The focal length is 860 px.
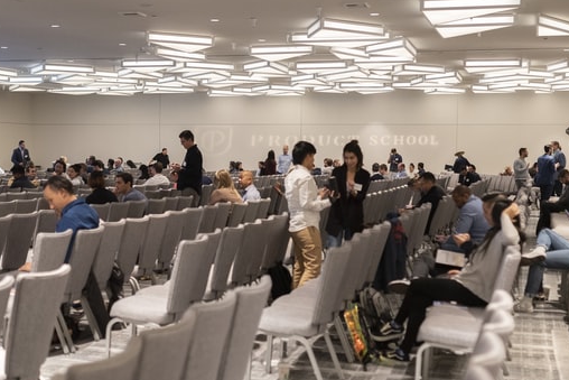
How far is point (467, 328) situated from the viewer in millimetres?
5365

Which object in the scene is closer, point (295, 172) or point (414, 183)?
point (295, 172)

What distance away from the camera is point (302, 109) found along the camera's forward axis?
119 feet

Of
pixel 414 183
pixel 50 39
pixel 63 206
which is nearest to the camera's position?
pixel 63 206

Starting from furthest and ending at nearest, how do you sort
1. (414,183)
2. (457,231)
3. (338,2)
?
1. (338,2)
2. (414,183)
3. (457,231)

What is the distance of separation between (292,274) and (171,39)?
1083 cm

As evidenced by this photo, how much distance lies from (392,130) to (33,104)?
1675 centimetres

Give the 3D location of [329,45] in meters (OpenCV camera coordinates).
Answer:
(0.95, -3.04, 18.11)

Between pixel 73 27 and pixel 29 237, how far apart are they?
1100cm

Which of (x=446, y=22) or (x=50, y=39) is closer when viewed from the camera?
(x=446, y=22)

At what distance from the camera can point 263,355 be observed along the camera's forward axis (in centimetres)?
675

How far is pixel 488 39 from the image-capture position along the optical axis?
63.2 ft

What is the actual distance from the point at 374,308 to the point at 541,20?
9.85 metres

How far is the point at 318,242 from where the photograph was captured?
8.44 metres

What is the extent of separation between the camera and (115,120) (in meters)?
38.6

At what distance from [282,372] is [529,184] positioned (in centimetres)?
2061

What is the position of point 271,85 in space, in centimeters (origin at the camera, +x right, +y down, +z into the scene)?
(-47, -384, 3178)

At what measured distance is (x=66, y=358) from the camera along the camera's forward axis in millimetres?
6641

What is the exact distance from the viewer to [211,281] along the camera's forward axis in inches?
273

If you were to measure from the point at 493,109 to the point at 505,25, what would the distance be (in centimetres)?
1948

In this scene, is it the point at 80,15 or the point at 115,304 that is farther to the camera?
the point at 80,15

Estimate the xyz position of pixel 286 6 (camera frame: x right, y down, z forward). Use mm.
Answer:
(30, -3228, 15156)

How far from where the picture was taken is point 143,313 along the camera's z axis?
6.04 meters
